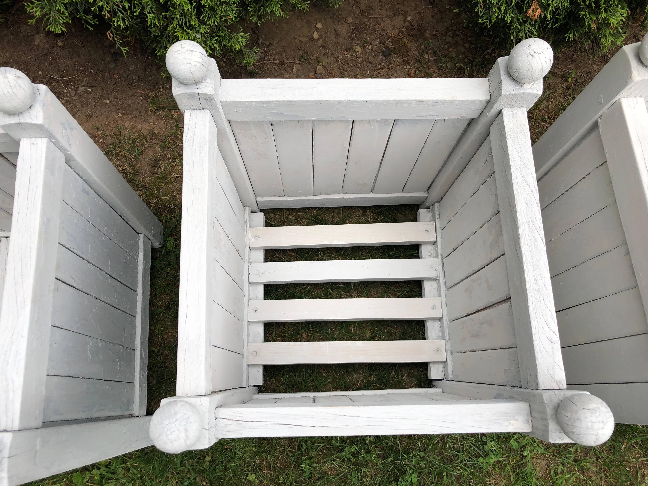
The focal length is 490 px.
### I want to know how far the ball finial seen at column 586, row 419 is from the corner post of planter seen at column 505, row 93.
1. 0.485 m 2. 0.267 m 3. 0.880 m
1

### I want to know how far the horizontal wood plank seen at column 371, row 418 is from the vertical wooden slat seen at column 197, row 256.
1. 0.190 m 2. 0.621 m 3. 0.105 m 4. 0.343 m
4

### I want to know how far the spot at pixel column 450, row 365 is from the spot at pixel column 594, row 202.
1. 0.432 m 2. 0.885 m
1

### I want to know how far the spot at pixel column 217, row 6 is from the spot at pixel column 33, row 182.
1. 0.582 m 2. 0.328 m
1

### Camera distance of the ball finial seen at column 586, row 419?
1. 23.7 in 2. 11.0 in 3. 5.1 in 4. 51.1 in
1

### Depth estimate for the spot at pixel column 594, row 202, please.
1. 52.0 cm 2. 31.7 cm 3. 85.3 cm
3

